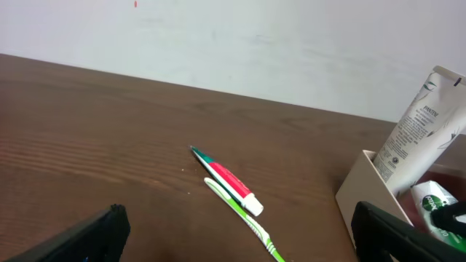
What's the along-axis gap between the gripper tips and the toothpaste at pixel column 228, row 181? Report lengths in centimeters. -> 19 centimeters
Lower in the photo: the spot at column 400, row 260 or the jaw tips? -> The spot at column 400, row 260
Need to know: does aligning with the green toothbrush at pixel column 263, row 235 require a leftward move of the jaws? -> No
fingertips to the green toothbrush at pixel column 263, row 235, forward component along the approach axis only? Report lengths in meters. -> 0.12 meters
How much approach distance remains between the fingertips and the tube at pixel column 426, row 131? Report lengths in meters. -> 0.15 meters
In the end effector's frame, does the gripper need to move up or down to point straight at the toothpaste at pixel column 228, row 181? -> Down
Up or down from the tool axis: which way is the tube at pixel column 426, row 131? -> Down
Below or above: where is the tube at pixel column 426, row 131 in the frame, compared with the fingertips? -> Above
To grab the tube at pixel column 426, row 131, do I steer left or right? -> Right
